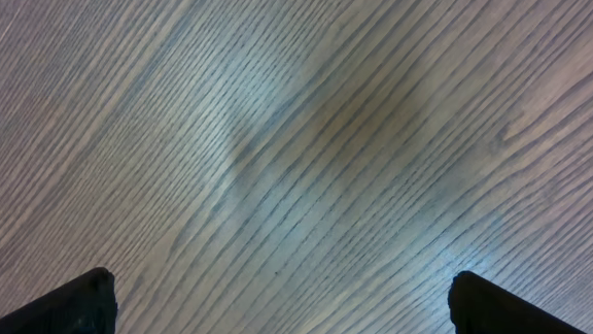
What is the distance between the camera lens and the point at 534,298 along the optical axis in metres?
0.237

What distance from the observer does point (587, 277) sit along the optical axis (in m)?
0.232

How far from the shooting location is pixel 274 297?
246 mm

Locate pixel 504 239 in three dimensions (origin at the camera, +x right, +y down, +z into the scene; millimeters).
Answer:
(142, 49, 229)

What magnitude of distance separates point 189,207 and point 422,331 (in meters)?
0.192

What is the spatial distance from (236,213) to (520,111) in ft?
0.643

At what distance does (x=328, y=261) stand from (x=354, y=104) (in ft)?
0.361

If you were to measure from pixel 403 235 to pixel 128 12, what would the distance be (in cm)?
23.2

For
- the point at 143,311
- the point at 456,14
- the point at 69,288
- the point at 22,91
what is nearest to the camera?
the point at 69,288

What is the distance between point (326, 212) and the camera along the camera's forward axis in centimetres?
23.0

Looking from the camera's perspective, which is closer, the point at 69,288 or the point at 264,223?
the point at 69,288

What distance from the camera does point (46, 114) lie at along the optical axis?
223 mm

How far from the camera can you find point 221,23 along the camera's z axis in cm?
20.6

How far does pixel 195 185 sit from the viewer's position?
22.9cm

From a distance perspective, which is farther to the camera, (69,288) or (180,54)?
(180,54)

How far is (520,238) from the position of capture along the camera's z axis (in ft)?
0.749

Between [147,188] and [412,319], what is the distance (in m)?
0.212

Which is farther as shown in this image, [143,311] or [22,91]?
[143,311]

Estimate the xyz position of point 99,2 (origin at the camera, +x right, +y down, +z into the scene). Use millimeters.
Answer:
(-124, -104, 206)

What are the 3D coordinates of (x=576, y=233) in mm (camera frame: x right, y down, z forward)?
(188, 45, 226)

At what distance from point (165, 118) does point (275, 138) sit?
0.075 m

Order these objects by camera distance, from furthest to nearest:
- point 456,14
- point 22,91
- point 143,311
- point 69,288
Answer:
point 143,311, point 22,91, point 456,14, point 69,288

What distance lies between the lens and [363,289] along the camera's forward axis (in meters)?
0.241
